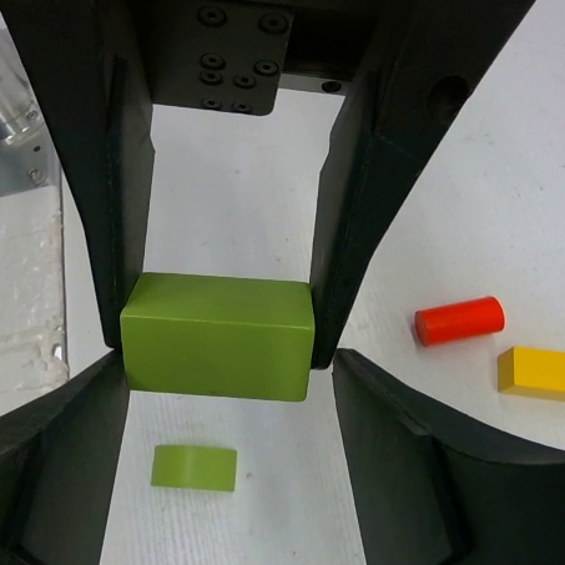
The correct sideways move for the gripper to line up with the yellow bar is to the right.
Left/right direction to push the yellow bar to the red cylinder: left.
